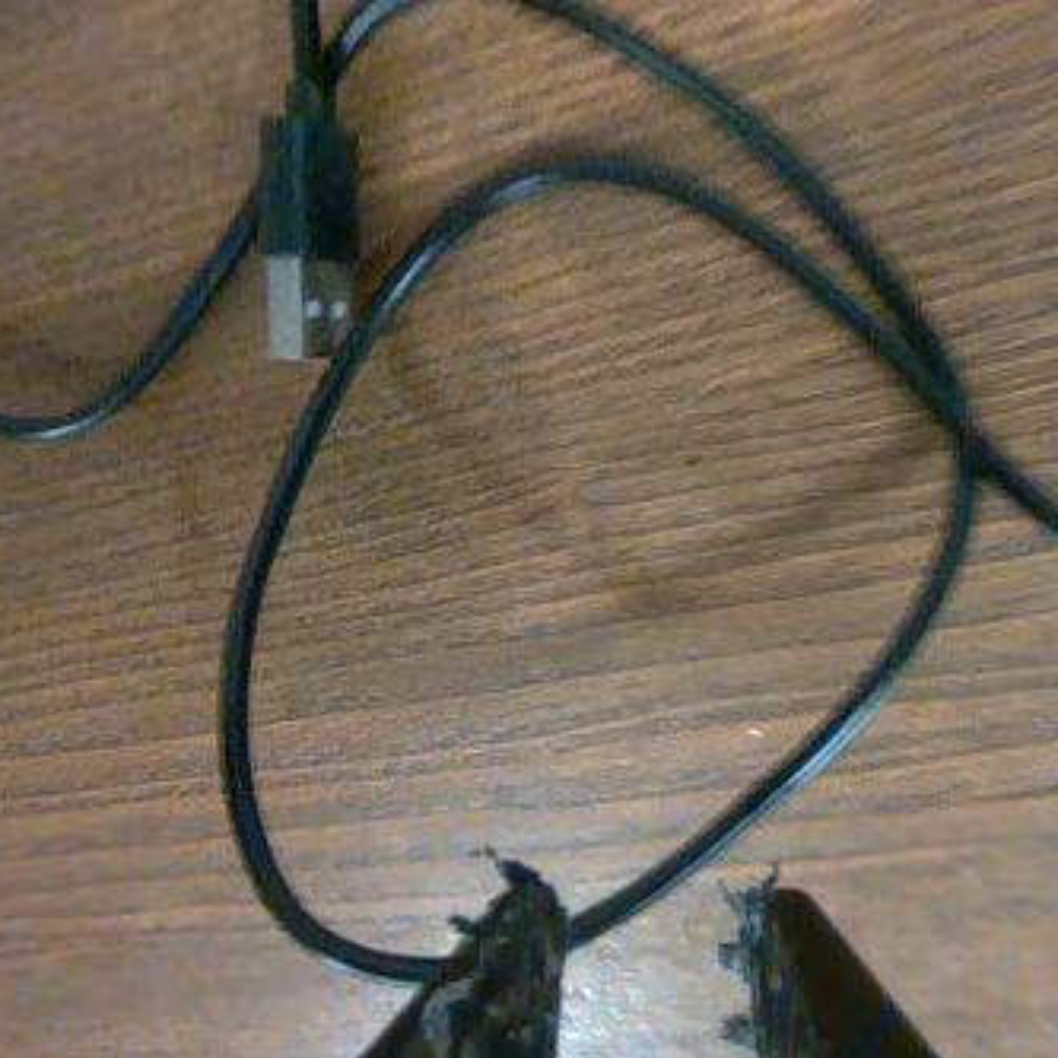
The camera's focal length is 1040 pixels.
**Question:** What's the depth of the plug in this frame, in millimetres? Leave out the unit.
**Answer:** 131

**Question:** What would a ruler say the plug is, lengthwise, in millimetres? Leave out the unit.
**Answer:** 36

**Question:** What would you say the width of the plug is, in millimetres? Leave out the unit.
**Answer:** 12

